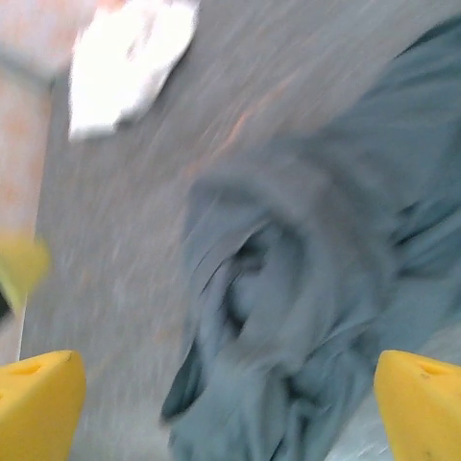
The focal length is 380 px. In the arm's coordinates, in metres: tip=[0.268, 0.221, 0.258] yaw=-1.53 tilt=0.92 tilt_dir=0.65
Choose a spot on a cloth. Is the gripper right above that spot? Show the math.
Cloth: pixel (341, 242)
Where the gripper would land: (424, 340)
Error right in the picture ≈ -0.043 m
Error up in the picture ≈ 0.073 m
Picture right, in the arm's axes = (cos(yaw), sin(yaw)) = (cos(-1.53), sin(-1.53)) = (0.041, -0.999)
Picture up, in the arm's axes = (-sin(yaw), cos(yaw)) = (0.999, 0.041)
Move = error right × picture right + error up × picture up = -0.043 × (0.041, -0.999) + 0.073 × (0.999, 0.041) = (0.071, 0.046) m
Target = tip + move = (0.268, 0.221) + (0.071, 0.046) = (0.339, 0.267) m
Length of the move = √(0.071² + 0.046²) = 0.085 m
Lined up (within 0.02 m)? 0.085 ≥ 0.02, so no
